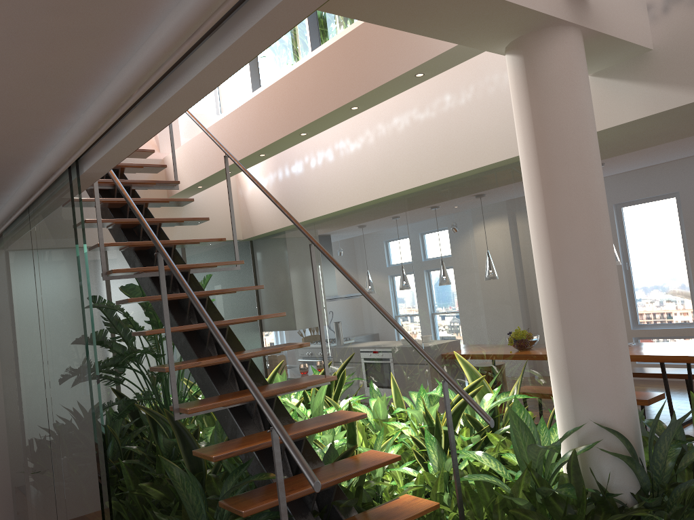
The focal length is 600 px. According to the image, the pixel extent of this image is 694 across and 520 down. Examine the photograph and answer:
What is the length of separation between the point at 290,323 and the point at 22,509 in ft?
8.73

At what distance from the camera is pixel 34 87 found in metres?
1.91

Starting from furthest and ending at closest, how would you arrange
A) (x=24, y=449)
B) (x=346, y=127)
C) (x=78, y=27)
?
(x=346, y=127), (x=24, y=449), (x=78, y=27)

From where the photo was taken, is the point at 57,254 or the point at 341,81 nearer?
the point at 57,254

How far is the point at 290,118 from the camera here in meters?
4.08

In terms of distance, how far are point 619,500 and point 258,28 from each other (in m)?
2.21

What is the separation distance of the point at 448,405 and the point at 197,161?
3.64 metres

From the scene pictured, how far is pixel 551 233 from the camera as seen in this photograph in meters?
2.51

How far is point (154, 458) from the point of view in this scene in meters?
3.66

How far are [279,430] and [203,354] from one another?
48.7 inches

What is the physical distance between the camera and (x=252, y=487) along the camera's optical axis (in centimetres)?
310

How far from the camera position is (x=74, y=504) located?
3021mm

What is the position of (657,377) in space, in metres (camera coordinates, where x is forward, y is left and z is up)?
(6.16, -3.18, -1.20)

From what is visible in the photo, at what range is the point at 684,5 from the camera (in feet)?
9.24

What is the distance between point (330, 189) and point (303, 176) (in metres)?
0.41

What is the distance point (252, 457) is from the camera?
8.32ft

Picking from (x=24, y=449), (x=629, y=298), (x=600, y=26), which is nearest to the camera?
(x=600, y=26)

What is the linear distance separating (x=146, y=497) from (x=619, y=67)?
10.7ft

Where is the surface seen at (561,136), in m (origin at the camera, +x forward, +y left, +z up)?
(2.48, -0.88, 0.51)

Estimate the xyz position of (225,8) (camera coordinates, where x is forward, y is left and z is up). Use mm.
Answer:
(1433, 289, 599)

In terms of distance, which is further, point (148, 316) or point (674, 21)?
point (148, 316)

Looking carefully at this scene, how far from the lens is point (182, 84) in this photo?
1.86m

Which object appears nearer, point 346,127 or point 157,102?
point 157,102
